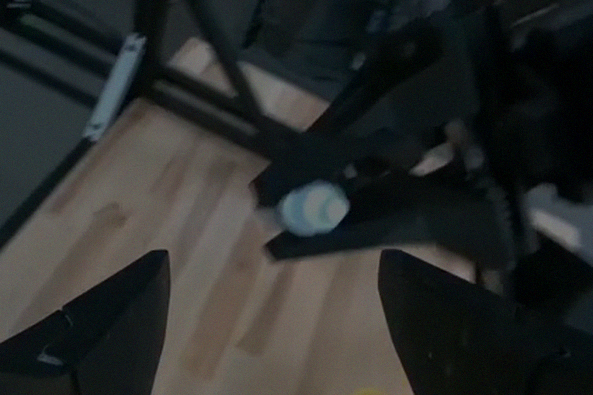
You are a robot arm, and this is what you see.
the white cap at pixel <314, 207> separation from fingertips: 4cm
